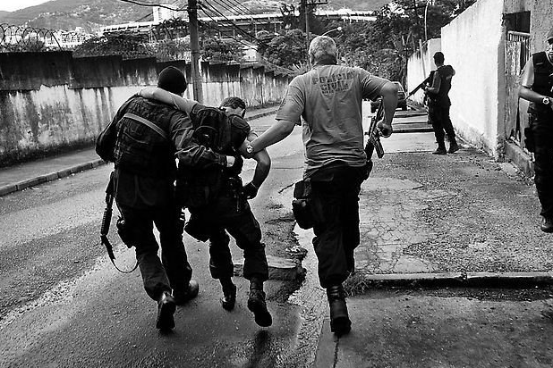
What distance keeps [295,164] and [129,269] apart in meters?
6.26

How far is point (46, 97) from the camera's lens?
14.2 metres

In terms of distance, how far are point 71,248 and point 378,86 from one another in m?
4.02

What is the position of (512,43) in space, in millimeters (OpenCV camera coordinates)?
(3791, -2266, 8894)

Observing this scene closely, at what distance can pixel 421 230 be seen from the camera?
5.65 metres

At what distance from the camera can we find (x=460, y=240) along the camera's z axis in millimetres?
5187

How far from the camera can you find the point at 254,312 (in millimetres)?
3728

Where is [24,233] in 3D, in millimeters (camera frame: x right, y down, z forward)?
(-3101, 611, 6973)

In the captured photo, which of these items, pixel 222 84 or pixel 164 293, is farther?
pixel 222 84

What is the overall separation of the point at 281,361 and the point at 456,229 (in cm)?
287

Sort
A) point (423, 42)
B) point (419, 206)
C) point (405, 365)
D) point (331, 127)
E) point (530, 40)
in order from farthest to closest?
1. point (423, 42)
2. point (530, 40)
3. point (419, 206)
4. point (331, 127)
5. point (405, 365)

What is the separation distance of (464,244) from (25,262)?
4330 mm

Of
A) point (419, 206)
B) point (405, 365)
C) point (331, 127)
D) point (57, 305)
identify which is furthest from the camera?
point (419, 206)

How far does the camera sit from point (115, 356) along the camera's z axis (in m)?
3.57

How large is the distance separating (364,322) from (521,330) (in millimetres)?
971

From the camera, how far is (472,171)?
8.90 meters

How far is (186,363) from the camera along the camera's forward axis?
3.44 m

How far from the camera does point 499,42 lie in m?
9.35

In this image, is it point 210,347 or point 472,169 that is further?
point 472,169

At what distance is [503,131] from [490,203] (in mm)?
3377

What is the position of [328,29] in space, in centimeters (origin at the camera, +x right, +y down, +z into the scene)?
(599, -1765, 6370)

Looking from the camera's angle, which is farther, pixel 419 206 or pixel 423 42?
pixel 423 42

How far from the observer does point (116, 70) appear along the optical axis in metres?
17.3
